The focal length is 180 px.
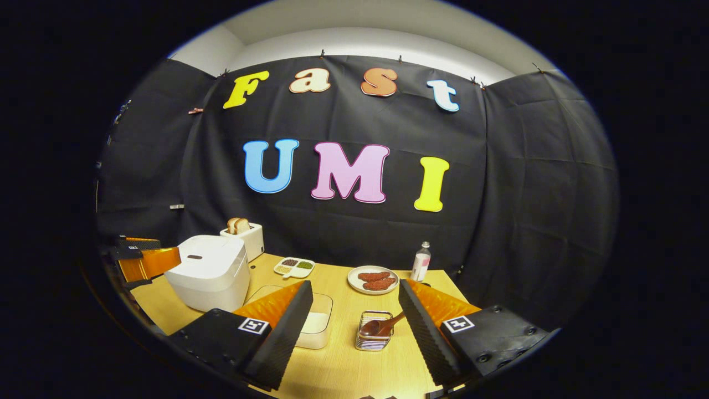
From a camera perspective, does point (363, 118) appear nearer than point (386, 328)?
No

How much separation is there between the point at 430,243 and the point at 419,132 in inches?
26.30

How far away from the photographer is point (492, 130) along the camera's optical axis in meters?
0.756

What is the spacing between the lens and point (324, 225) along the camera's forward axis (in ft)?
2.828

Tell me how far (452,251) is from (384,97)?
105.3 centimetres

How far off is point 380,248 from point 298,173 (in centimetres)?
59.2

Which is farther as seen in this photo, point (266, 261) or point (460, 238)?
point (460, 238)

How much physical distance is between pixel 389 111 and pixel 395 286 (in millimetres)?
917

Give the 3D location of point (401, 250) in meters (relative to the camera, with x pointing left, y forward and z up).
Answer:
(-0.238, 0.881, -0.274)

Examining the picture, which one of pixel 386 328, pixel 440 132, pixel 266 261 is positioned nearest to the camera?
pixel 386 328

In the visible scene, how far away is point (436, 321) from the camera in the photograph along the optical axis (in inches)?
2.73

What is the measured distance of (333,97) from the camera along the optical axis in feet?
2.534

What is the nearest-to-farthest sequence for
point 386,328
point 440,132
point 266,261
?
point 386,328 < point 266,261 < point 440,132

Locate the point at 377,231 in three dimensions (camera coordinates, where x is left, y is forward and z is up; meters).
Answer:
(-0.108, 0.866, -0.157)

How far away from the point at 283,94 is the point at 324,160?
523 millimetres

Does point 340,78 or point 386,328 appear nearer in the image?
point 386,328

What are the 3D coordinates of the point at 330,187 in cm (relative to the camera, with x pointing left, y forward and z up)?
(11.8, 84.6, 9.2)

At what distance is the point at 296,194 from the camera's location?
0.842 m

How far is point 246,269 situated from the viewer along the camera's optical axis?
450 millimetres

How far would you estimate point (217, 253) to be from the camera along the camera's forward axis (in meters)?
0.365

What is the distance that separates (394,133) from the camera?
811 millimetres

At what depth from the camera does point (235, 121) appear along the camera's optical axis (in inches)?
28.33

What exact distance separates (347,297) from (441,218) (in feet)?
2.123
